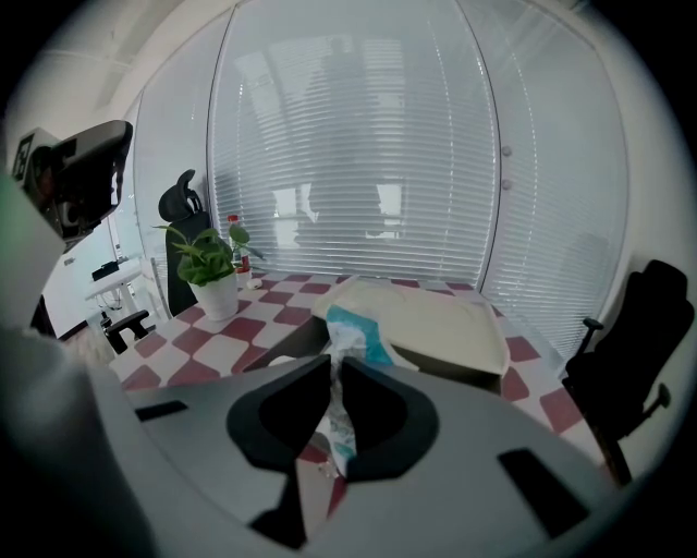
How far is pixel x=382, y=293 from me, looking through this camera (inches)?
About 10.6 inches.
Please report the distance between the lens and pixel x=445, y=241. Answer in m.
About 0.470 metres.
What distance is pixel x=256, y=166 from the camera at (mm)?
About 498 millimetres.
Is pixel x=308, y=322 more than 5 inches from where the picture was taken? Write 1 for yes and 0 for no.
1
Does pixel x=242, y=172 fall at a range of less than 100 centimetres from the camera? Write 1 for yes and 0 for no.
1
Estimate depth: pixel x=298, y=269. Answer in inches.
About 24.4 inches.
